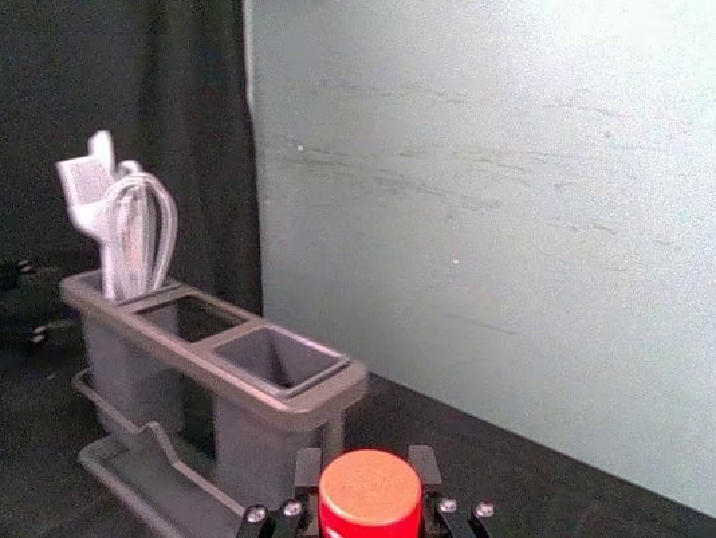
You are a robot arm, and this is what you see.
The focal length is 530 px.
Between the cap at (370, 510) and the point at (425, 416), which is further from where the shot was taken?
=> The point at (425, 416).
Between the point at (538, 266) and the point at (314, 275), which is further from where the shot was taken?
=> The point at (314, 275).
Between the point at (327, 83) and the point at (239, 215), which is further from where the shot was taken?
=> The point at (239, 215).
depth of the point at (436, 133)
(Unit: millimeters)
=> 794 mm.
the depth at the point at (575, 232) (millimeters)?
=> 716 mm.
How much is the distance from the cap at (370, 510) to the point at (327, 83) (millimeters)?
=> 846 mm.
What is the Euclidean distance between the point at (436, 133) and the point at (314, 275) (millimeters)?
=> 370 mm.
